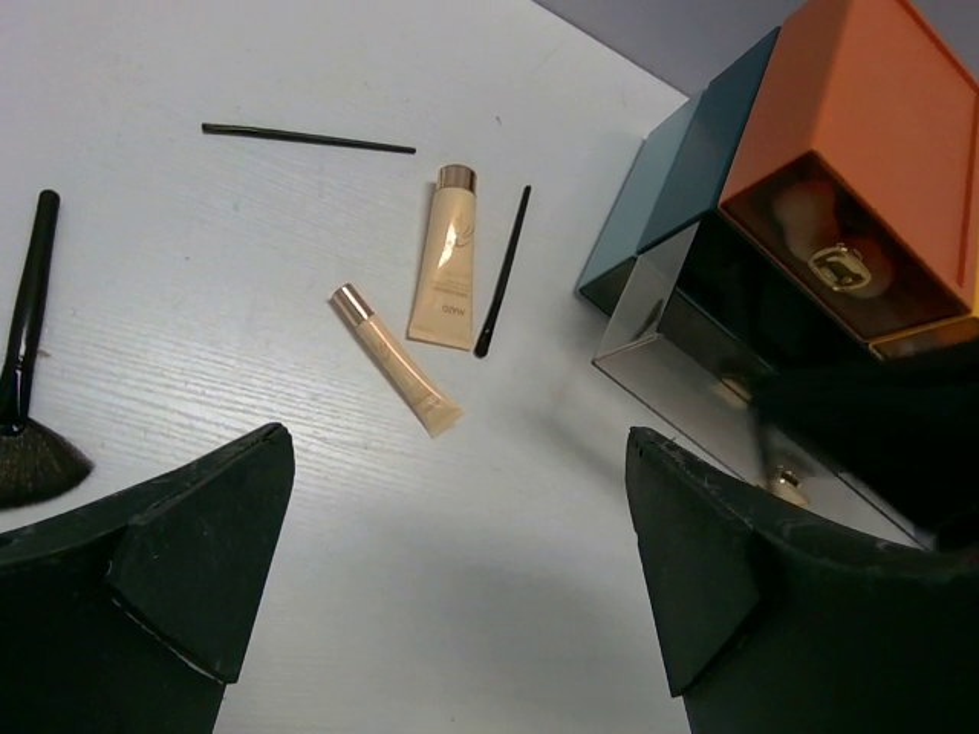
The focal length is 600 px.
Prompt: If this photo were rotated 90 degrees clockwise, would the black fan brush at 23,401 be below or above the thin black brush at 504,274?
Response: above

Prompt: If the beige tube is towed to the right on screen, is it being pulled toward the black fan brush at 23,401?
Response: no

Prompt: If pixel rows were numbered from the bottom of the photo upward, which of the beige tube or the black fan brush at 23,401 would sit on a lower-numbered row?
Response: the black fan brush

